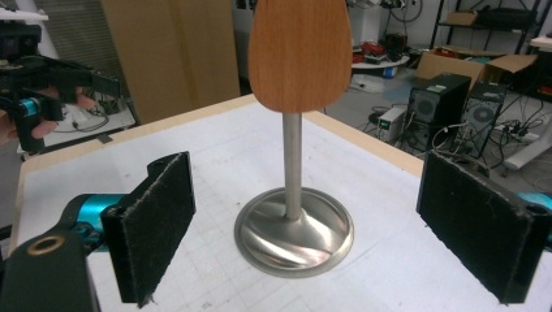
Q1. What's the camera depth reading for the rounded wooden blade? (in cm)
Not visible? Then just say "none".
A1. I'd say 19.4 centimetres.

